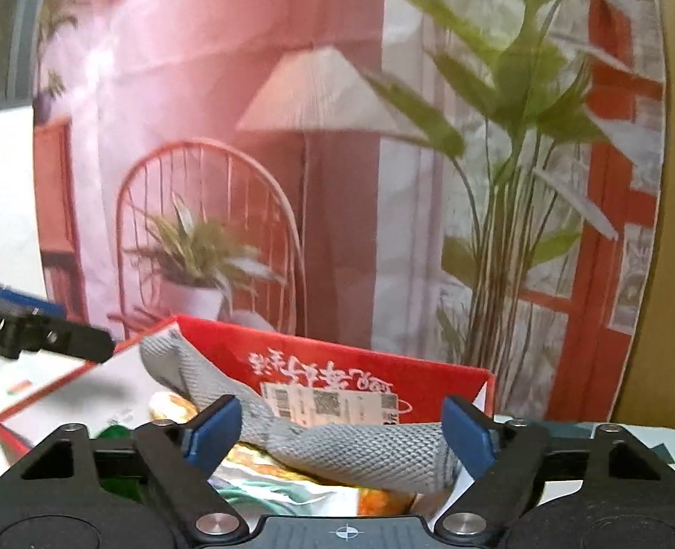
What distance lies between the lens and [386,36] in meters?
0.52

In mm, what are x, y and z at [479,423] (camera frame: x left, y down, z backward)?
(-35, 37, -95)

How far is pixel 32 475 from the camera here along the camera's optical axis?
0.196ft

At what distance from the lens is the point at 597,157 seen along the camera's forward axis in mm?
464

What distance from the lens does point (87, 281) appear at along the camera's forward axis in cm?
84.7

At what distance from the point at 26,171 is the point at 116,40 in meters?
0.58

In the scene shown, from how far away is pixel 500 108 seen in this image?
49.7cm

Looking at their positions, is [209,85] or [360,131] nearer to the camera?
[360,131]

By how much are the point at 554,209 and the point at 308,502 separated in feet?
1.55

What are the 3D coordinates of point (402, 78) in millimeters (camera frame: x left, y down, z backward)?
(-87, -270, -530)

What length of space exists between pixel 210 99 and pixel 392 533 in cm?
70.0

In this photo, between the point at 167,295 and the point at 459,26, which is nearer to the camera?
the point at 459,26

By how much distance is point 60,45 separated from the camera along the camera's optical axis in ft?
2.36

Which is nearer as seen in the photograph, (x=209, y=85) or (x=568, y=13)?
(x=568, y=13)

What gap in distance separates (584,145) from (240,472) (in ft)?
1.77

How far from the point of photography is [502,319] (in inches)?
22.26

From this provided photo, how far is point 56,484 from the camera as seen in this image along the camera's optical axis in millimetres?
56

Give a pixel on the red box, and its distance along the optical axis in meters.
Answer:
[418, 376], 0.330 meters
